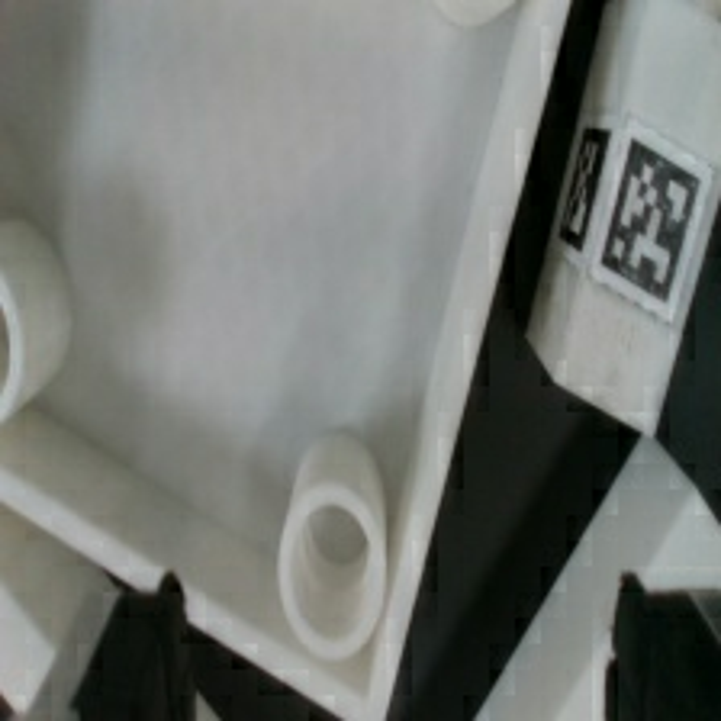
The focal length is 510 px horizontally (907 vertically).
For this image, determine the depth of the spot at pixel (117, 552).
158mm
Taking depth into account, what's the distance between the spot at pixel (642, 78) and the spot at pixel (59, 455)?
186mm
Estimate the camera's range to the spot at pixel (8, 278).
153mm
Of the spot at pixel (642, 78) and the spot at pixel (1, 371), which is a longer way from the camera?
The spot at pixel (1, 371)
How far away does the spot at pixel (181, 62) sit from the point where this was shot?
161mm
How far apart are the spot at pixel (181, 62) and the spot at pixel (1, 371) in real space, point to point?
80mm
What's the distance between the spot at pixel (8, 278) and the spot at pixel (117, 552)?
56mm
300mm: is the spot at pixel (407, 365) farther than that from the camera?
No
